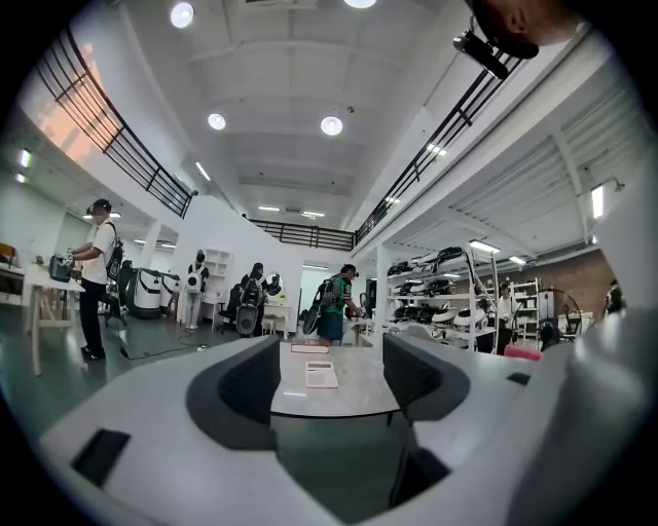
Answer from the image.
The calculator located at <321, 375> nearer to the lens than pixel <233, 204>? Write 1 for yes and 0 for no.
1
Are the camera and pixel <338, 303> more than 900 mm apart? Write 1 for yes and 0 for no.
1
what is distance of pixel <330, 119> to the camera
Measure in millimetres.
2863 mm.
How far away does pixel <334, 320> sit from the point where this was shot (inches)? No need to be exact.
86 in.
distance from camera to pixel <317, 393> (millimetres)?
436 mm.
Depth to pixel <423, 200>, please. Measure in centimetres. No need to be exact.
211 cm.
